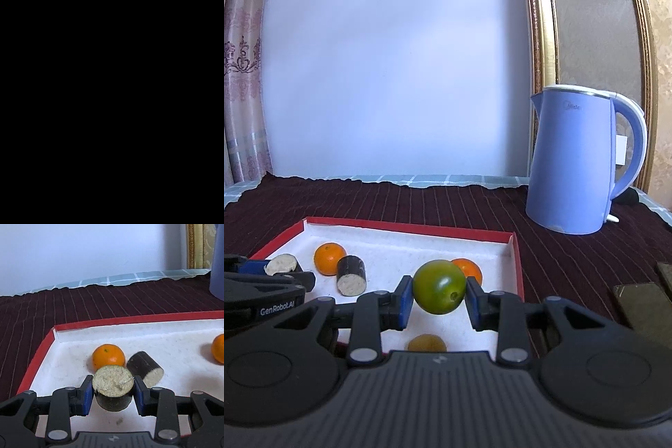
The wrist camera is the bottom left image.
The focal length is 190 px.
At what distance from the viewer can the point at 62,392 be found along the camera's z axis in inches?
3.86

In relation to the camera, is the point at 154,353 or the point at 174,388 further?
the point at 154,353

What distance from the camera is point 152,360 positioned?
0.214 m

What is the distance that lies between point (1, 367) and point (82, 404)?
0.250m

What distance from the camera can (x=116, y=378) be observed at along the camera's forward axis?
0.453ft

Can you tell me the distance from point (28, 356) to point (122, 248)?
2.164 feet

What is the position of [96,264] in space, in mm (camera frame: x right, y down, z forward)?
(-71, -327, 819)

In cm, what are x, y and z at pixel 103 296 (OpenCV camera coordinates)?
(-2.1, -10.0, 46.2)

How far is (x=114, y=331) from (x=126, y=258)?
60.2 centimetres

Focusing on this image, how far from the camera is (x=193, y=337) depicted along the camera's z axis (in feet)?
0.927

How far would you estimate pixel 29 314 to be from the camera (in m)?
0.438

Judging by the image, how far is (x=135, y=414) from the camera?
19.2 centimetres

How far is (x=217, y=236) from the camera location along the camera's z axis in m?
0.349

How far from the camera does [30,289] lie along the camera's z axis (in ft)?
2.942

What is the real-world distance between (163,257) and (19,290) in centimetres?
75.0

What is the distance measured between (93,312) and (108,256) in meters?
0.500

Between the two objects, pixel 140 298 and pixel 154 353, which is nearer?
pixel 154 353

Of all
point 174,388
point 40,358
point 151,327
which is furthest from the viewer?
point 151,327

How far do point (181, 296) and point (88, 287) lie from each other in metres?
0.259

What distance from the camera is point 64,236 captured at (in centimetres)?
74.4

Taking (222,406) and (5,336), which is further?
(5,336)

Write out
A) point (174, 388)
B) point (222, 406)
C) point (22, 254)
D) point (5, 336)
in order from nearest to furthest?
point (222, 406) → point (174, 388) → point (5, 336) → point (22, 254)

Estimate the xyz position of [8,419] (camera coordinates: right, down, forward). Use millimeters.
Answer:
(-43, 35, 64)
